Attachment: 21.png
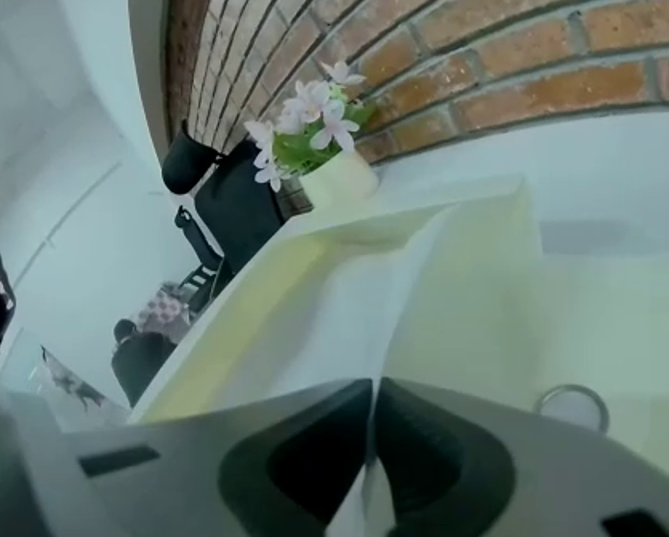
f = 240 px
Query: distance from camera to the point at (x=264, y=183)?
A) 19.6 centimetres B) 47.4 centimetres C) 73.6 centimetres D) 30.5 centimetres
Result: C
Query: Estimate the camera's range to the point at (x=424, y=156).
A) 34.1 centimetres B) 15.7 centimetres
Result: A
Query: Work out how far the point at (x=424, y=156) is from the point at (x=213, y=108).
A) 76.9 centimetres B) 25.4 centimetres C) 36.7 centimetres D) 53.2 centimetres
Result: A
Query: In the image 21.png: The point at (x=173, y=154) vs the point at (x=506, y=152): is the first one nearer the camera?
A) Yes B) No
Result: B
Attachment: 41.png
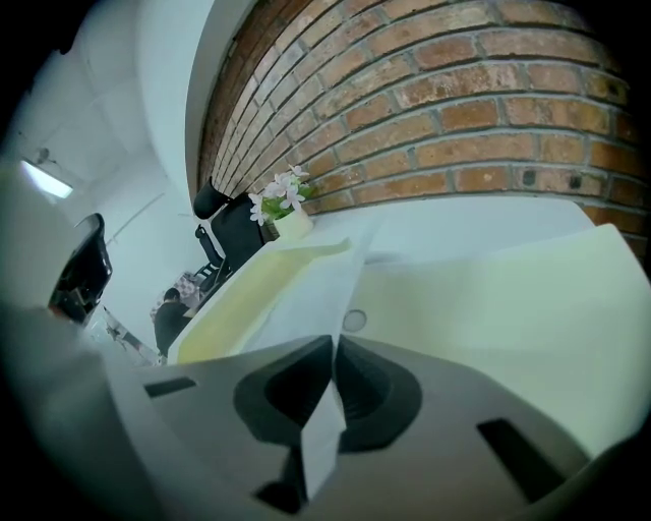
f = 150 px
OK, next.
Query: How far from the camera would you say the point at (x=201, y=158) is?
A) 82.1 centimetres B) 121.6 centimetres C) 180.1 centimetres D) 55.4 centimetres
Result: A
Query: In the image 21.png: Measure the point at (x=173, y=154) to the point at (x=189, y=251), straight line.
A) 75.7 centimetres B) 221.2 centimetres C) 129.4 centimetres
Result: B
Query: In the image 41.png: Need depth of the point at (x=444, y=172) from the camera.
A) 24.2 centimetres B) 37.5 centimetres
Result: A
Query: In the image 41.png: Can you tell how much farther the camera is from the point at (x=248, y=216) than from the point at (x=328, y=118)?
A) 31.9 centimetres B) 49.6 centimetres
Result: B
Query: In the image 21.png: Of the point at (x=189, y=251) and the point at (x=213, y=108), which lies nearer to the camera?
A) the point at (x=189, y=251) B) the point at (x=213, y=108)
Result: B
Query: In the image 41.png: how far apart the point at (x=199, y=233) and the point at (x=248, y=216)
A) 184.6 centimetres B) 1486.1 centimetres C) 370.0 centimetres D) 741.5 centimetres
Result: A
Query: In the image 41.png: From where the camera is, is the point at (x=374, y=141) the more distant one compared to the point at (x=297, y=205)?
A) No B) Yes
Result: A
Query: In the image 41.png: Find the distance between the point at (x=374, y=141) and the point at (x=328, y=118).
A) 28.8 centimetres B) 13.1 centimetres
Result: B
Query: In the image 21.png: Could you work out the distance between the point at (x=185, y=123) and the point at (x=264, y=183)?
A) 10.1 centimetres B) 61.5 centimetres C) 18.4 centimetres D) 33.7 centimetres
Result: D
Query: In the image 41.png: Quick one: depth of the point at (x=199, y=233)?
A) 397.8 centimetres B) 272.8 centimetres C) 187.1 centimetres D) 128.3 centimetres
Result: C
